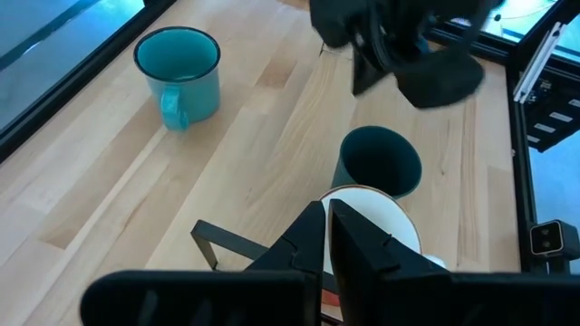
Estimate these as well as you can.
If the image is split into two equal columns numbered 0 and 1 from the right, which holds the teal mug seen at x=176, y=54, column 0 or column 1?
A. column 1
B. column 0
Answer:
A
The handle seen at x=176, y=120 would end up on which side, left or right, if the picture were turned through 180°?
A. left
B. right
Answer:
B
